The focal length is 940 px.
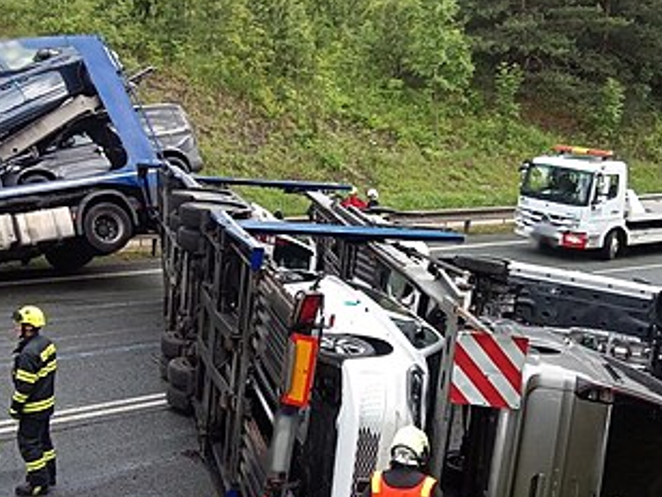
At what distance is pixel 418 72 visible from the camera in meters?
25.0

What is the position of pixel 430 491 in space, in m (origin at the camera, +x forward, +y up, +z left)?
(4.33, -1.13, -0.46)

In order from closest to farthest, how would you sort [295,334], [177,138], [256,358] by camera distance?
[295,334], [256,358], [177,138]

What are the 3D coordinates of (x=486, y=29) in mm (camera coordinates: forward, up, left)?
(27148, 6243, -4447)

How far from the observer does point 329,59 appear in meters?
24.3

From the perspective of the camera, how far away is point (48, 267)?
1360 centimetres

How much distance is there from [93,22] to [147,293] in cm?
996

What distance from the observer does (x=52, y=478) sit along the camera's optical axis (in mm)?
6405

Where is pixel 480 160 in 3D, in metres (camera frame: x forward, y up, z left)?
(24.23, 2.25, -3.83)

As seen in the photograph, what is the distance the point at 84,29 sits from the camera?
19.7 meters

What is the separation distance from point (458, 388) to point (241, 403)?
5.12 feet

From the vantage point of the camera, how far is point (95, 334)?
10.1m

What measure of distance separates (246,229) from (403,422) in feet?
6.34

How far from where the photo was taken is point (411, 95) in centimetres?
2493

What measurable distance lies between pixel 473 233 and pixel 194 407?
12568mm

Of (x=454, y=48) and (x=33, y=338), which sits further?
(x=454, y=48)

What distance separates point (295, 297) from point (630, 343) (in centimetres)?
360

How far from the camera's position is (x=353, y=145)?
22.2 metres

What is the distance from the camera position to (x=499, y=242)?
18.4m

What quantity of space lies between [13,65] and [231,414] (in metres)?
8.00

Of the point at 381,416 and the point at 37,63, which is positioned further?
the point at 37,63

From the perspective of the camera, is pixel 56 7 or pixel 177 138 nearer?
pixel 177 138

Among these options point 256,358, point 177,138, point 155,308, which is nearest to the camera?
point 256,358
